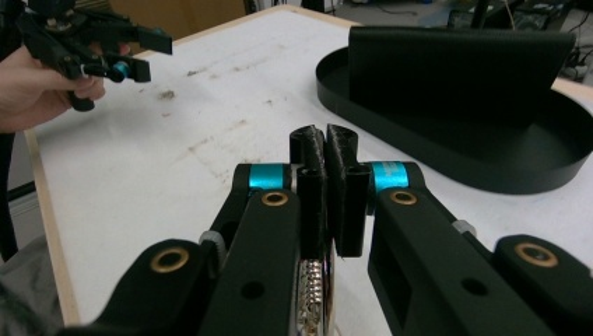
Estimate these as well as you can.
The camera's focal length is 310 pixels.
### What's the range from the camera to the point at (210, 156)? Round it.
Looks like 33 centimetres.

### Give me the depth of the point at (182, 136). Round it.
That's 36 centimetres.

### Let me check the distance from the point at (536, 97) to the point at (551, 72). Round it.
Roughly 3 centimetres in a straight line.

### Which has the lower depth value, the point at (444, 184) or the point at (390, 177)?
The point at (390, 177) is closer.

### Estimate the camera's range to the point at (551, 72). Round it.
26 centimetres, roughly.

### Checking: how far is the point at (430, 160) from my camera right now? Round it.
The camera is 28 centimetres from the point at (430, 160).

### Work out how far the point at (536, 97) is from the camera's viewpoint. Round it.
Around 28 centimetres.

